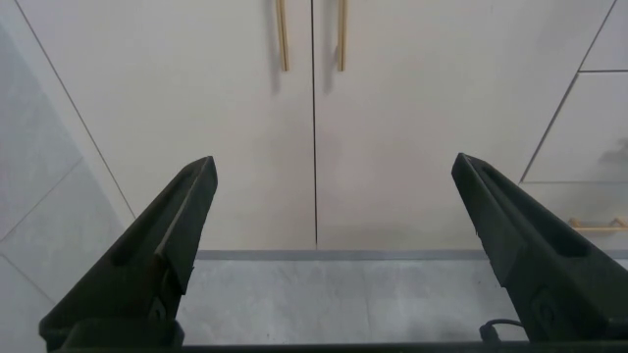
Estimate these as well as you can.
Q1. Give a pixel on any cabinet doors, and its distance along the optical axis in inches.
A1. (x=314, y=117), 21 inches

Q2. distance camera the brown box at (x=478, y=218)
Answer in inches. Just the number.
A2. No brown box in this image

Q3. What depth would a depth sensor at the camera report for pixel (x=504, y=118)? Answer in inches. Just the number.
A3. 21

